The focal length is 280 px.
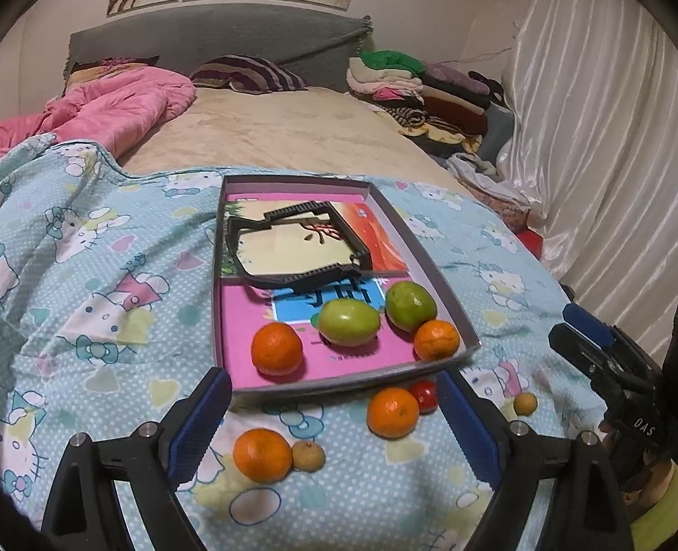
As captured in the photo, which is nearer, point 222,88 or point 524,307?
point 524,307

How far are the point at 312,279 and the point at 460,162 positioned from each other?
150.0 centimetres

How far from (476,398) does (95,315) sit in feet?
0.898

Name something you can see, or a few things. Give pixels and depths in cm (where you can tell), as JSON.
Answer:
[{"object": "pink quilt", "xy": [111, 106]}, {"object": "striped pillow", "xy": [247, 74], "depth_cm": 106.3}, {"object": "white curtain", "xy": [612, 156]}, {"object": "grey tray", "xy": [449, 296], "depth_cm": 28.0}, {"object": "red tomato", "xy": [423, 396], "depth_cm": 20.1}]

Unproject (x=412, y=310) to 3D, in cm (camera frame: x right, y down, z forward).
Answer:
(6.5, 3.1, 24.1)

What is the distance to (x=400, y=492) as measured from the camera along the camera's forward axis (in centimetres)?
15.3

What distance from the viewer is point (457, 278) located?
1.119 feet

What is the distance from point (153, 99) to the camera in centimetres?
55.2

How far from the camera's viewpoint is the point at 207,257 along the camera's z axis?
27.3cm

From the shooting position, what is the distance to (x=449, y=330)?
224mm

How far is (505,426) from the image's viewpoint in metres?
0.067

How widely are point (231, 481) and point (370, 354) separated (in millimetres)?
154

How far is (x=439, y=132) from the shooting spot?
4.780 ft

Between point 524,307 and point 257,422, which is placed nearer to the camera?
point 257,422

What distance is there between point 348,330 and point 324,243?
5.12 inches

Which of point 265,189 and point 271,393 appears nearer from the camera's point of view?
point 271,393

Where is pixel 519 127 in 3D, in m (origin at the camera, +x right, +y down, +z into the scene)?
(1.167, -0.980, 1.355)

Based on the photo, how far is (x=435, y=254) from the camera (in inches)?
14.54
